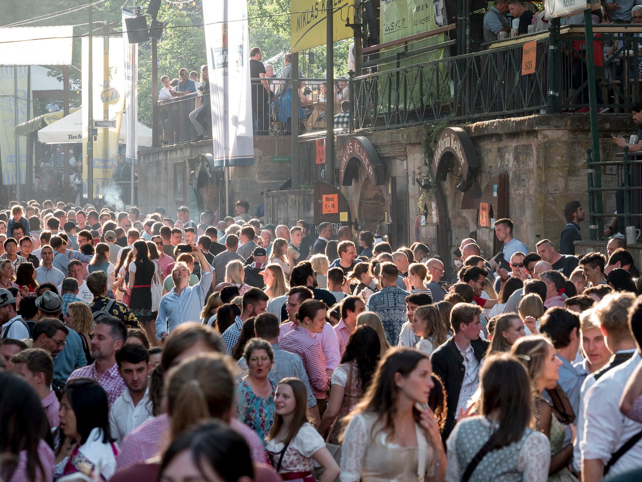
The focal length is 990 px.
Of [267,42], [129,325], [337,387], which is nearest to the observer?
[337,387]

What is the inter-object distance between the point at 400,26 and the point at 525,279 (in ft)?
33.1

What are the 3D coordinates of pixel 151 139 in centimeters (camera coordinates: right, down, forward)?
(-610, -364, 3549)

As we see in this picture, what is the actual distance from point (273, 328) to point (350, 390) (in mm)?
744

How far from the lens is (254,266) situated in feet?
41.5

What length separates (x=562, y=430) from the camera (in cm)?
508

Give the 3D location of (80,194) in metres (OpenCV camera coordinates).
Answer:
(-9.60, -1.84, 39.40)

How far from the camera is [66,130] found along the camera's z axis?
1359 inches

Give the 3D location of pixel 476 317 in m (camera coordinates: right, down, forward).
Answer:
(1.03, 0.51, 6.63)

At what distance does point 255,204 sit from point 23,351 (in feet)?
67.4

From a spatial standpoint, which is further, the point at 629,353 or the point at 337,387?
the point at 337,387

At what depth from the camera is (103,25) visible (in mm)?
30692

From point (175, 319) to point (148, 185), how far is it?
1011 inches

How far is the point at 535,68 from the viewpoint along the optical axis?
14.1 m

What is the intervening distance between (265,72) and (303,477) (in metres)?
22.3

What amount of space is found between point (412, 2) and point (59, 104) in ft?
145

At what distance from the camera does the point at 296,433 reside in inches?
215

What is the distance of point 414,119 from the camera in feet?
62.3

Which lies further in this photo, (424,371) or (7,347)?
(7,347)

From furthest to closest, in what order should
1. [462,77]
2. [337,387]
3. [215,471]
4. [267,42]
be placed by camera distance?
[267,42], [462,77], [337,387], [215,471]

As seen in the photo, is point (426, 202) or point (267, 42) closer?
point (426, 202)

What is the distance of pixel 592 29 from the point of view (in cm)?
1291

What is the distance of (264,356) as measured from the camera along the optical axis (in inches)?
229
